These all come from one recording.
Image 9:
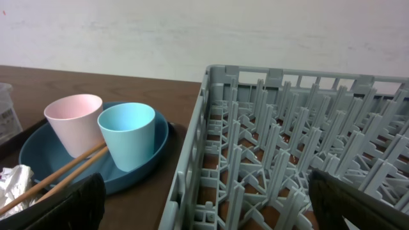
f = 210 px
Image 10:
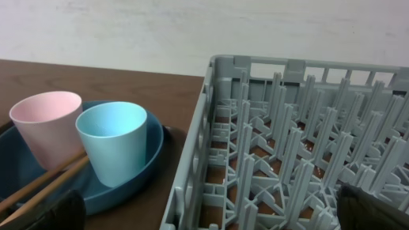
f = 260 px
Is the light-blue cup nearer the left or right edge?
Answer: left
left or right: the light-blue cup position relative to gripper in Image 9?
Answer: left
